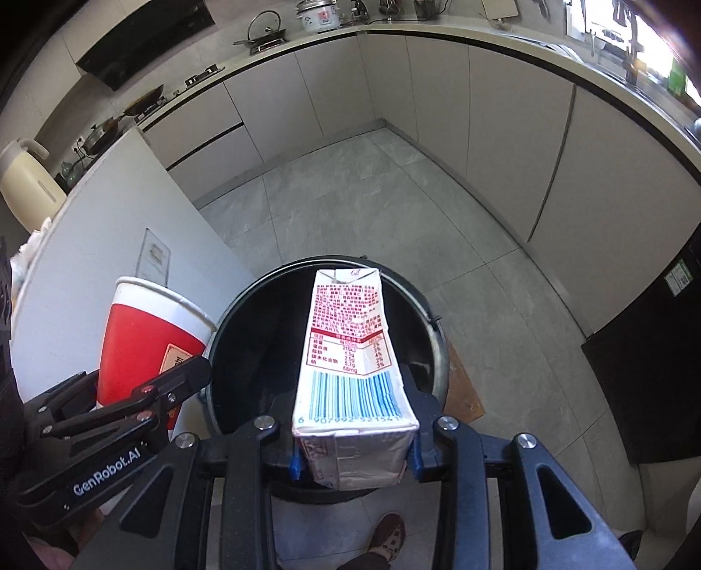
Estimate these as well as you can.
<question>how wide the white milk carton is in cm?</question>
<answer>4</answer>
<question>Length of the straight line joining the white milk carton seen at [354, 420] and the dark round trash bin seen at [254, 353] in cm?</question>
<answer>27</answer>
